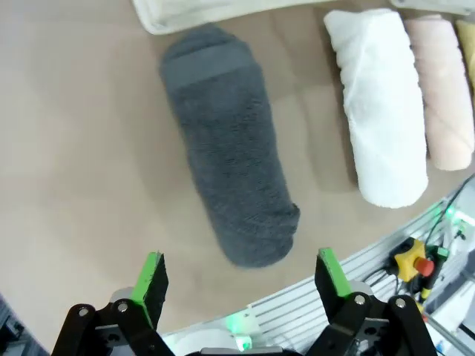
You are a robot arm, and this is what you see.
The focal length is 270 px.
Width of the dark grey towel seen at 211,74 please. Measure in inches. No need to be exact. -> 3 in
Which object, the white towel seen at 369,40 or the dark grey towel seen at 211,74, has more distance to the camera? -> Probably the white towel.
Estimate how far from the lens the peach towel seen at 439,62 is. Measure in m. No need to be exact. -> That's 0.25 m.
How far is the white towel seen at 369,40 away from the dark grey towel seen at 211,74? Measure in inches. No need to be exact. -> ~6 in
